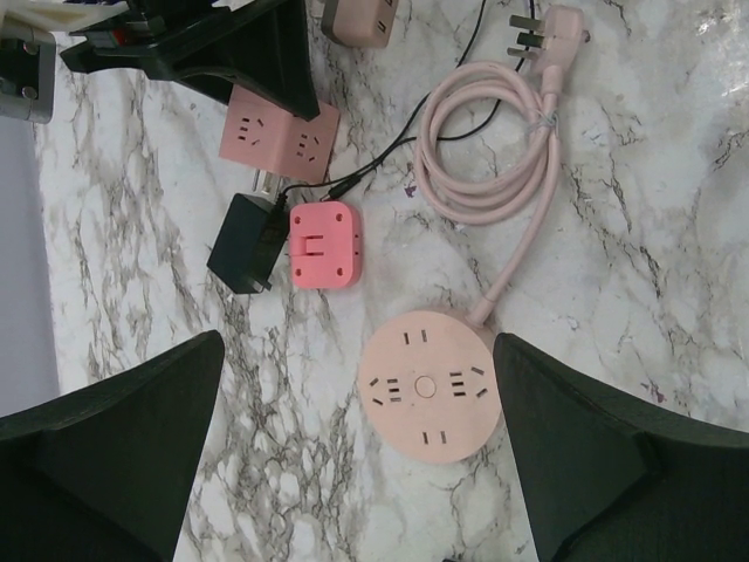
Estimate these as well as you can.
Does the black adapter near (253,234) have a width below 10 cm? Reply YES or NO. YES
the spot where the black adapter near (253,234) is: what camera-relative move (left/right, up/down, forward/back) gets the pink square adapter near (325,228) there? 5.9 cm left, 0.2 cm down and 1.7 cm forward
